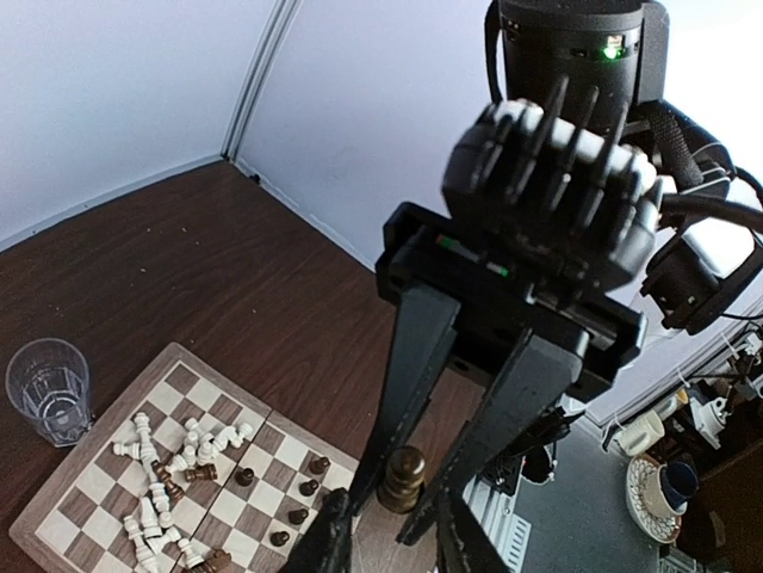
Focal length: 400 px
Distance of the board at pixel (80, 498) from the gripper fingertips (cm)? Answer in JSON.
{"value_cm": 35.6}

